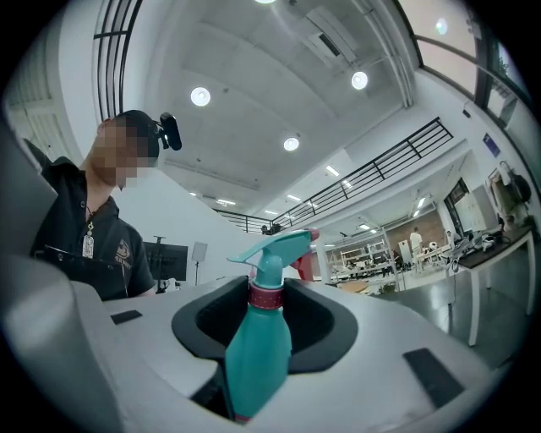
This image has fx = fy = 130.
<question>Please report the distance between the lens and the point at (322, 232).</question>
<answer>4.48 m</answer>
